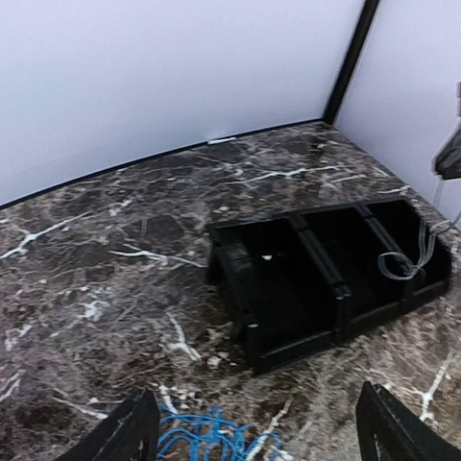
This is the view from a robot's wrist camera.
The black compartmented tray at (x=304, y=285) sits thirteen inches from the gripper's fingertips.
